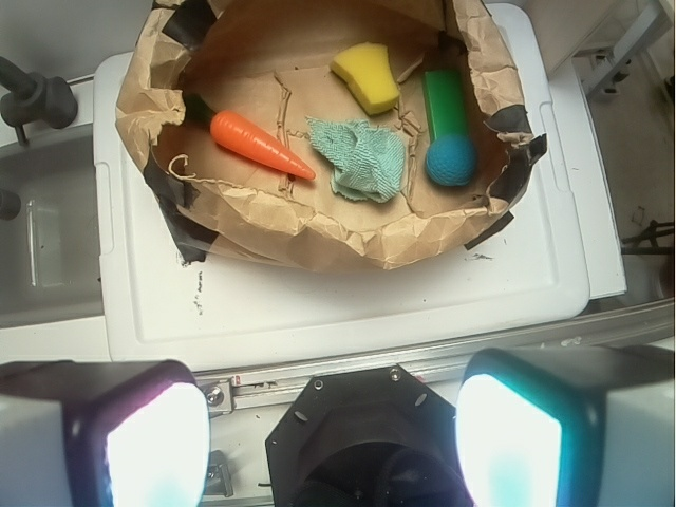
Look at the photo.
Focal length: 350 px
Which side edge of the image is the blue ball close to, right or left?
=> right
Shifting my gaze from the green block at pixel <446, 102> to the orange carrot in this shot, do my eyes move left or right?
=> left
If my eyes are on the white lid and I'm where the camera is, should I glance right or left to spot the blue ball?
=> right
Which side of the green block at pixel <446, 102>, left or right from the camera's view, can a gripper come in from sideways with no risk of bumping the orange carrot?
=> right
